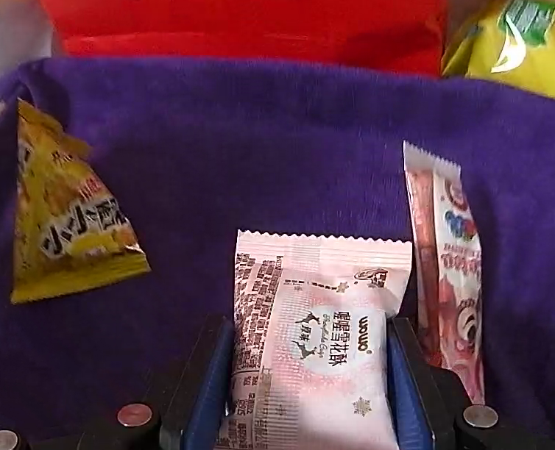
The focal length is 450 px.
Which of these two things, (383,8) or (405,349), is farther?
(383,8)

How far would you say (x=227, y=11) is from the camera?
201 mm

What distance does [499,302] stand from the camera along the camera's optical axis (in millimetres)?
161

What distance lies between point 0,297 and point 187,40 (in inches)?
6.54

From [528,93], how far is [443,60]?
0.155 feet

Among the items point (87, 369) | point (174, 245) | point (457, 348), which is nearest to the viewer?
point (457, 348)

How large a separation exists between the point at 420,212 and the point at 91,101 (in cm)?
20.5

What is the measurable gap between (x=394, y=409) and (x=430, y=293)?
5.6 cm

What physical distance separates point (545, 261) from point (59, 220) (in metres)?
0.204

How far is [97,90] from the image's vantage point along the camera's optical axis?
0.250 meters

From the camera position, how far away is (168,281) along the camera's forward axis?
7.66 inches

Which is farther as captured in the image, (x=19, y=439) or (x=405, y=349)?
(x=405, y=349)

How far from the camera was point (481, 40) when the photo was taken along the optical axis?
0.198 metres

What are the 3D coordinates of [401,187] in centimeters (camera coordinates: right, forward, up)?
(5.6, 19.9, 1.7)

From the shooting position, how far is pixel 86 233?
0.615 feet

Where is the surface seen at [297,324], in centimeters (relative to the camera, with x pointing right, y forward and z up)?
(0.5, 11.3, -2.5)

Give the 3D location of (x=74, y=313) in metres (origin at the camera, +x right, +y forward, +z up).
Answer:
(-0.094, 0.192, -0.041)

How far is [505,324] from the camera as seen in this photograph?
155mm

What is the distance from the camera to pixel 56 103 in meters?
0.253

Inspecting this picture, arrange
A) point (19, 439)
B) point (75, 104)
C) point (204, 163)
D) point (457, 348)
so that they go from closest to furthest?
point (19, 439) < point (457, 348) < point (204, 163) < point (75, 104)

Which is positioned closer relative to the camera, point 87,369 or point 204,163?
point 87,369

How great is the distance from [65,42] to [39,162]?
0.388ft

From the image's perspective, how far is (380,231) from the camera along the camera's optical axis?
0.625ft
